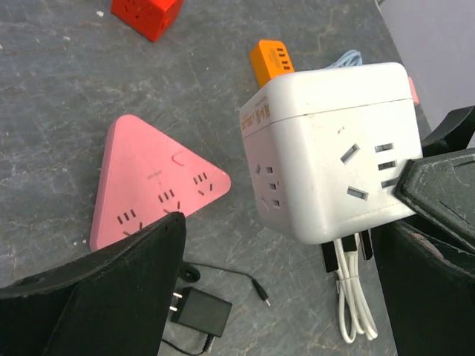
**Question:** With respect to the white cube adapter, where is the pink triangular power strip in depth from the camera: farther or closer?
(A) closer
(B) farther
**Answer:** B

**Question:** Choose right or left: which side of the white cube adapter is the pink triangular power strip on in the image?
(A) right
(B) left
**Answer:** B

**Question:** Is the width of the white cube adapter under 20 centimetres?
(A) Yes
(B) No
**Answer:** A

